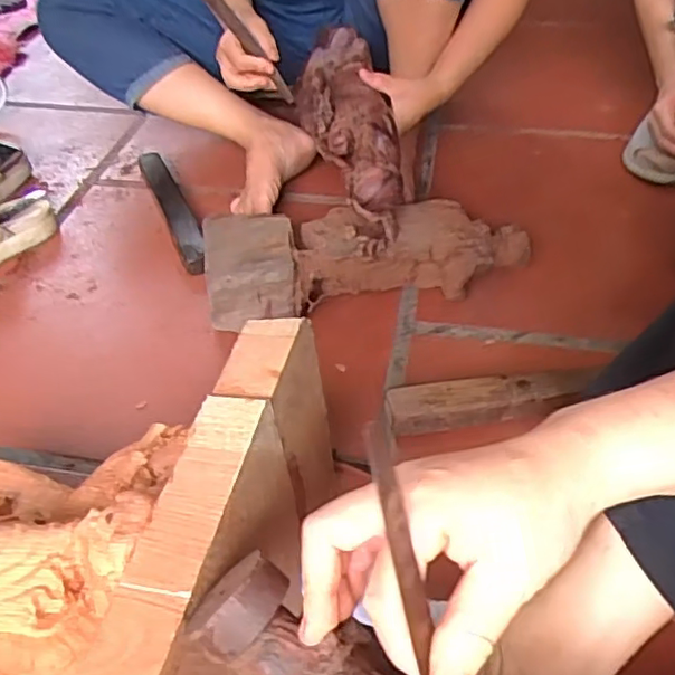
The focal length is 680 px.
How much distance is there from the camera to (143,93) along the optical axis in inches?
37.91

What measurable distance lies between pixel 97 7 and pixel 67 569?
32.45 inches

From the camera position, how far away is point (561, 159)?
3.543 ft

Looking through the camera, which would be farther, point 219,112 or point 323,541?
point 219,112

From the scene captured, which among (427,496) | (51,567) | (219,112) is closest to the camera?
(427,496)

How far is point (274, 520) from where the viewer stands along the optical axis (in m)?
0.446

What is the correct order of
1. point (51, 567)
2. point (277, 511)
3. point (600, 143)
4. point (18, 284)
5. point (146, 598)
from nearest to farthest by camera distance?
point (146, 598), point (51, 567), point (277, 511), point (18, 284), point (600, 143)

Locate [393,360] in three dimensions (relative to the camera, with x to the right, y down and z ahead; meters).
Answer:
(0.062, 0.026, 0.758)

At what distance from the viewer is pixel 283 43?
107.3cm

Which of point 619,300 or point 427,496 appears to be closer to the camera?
point 427,496

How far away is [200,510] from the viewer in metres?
0.354

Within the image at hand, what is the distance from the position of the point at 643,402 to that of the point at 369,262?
472 millimetres

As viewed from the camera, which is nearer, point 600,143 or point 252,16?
point 252,16

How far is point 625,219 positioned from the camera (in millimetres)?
935

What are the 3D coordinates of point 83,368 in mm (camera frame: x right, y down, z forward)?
(-287, 35, 752)

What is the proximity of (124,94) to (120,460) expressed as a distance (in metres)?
0.689

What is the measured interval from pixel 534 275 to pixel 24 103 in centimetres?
97.8

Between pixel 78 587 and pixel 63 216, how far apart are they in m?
0.723

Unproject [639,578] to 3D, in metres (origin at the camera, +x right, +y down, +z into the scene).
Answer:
(0.196, 0.157, 0.447)

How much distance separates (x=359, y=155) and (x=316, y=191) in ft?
0.895

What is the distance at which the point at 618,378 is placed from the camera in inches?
19.12

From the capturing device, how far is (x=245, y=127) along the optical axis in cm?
99.2

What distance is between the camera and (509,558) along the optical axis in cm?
27.2
